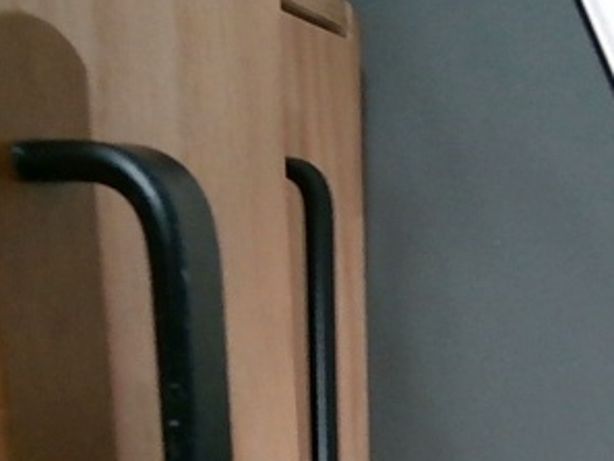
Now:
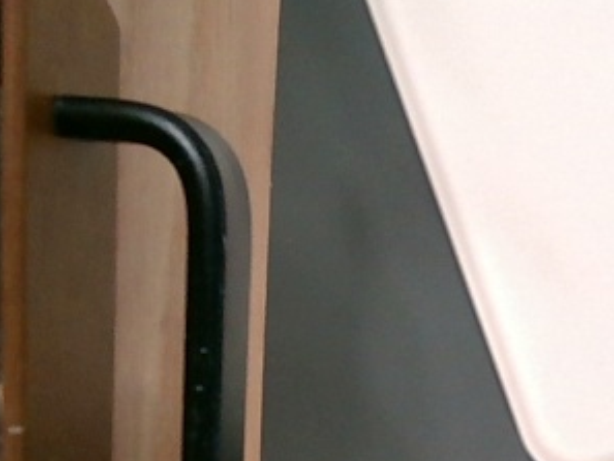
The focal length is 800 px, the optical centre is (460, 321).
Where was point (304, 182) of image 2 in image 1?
[512, 181]
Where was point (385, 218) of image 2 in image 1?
[601, 211]
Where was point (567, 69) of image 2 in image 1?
out of view
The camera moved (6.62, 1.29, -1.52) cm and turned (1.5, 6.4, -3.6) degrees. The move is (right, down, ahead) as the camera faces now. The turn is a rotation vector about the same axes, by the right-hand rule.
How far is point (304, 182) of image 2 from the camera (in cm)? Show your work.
Same point in image 1: (512, 181)
Lens distortion: small
Corrected for the turn = (512, 181) rotated by (-1.5, -6.4, 3.6) degrees = (431, 203)
Disparity in x = 431 − 304 = 127 px
Pixels from centre = 431 − 460 = -29 px
Depth = (focal length × move right − pixels from centre × move ahead) / disparity = (800 × 6.62 − (-29) × (-1.52)) / 127 = (5296 − 44.08) / 127 = 5251.92 / 127 = 41.4 cm
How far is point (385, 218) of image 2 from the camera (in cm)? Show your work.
Same point in image 1: (601, 211)
Lens distortion: small
Corrected for the turn = (601, 211) rotated by (-1.5, -6.4, 3.6) degrees = (516, 240)
Disparity in x = 516 − 385 = 131 px
Pixels from centre = 516 − 460 = 56 px
Depth = (focal length × move right − pixels from centre × move ahead) / disparity = (800 × 6.62 − 56 × (-1.52)) / 131 = (5296 − (-85.12)) / 131 = 5381.12 / 131 = 41.1 cm
